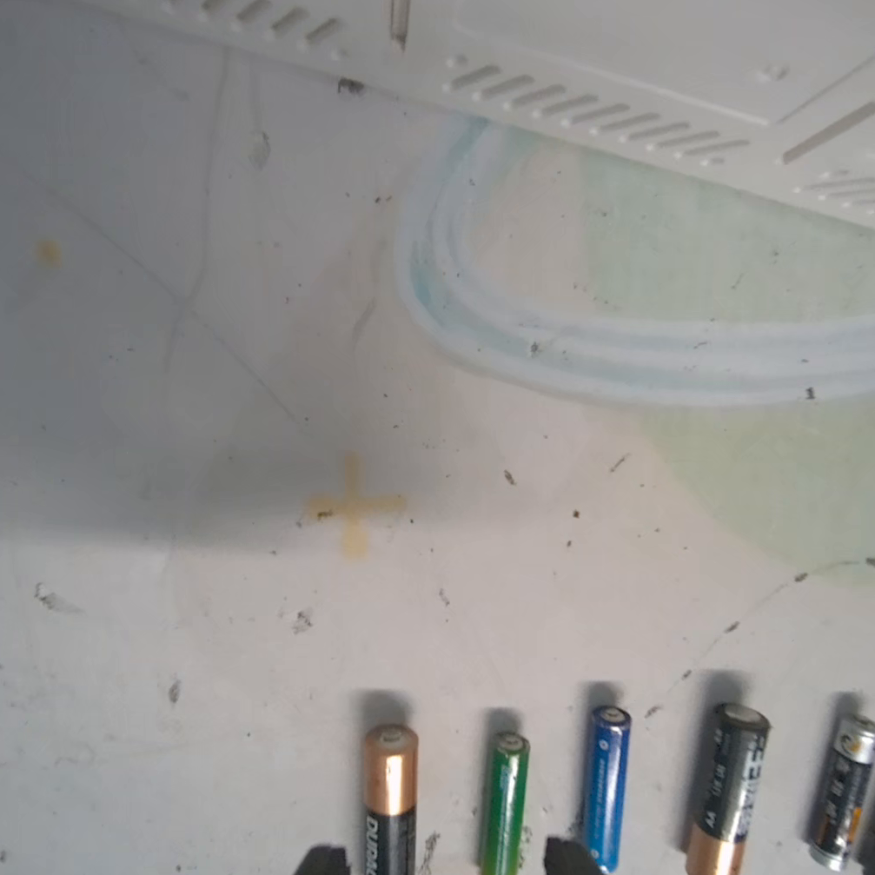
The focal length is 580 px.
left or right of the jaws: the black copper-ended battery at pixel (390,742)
Relative to my fingers, the black copper-ended battery at pixel (390,742) is on my left.
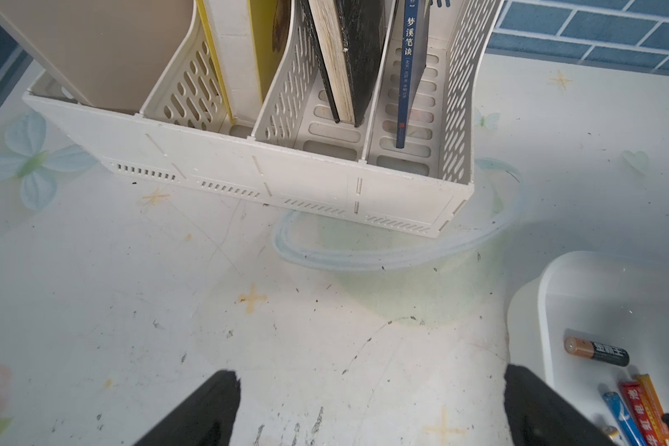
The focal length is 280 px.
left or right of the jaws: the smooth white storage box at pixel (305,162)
Relative to my fingers, the smooth white storage box at pixel (305,162) is on my left.
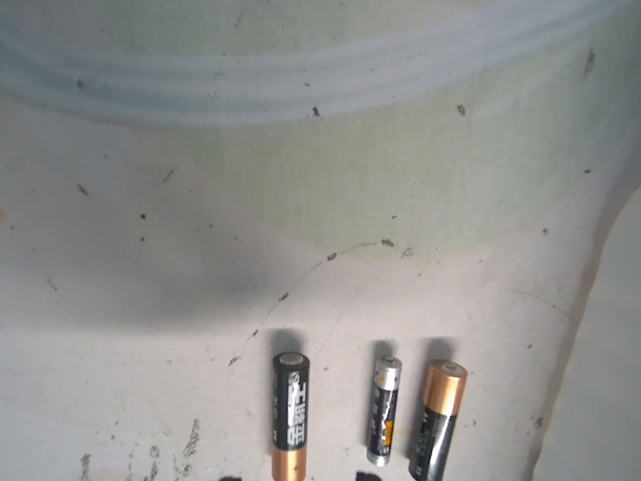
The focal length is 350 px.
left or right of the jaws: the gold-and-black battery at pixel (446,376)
Relative to my fingers, the gold-and-black battery at pixel (446,376) is on my right.
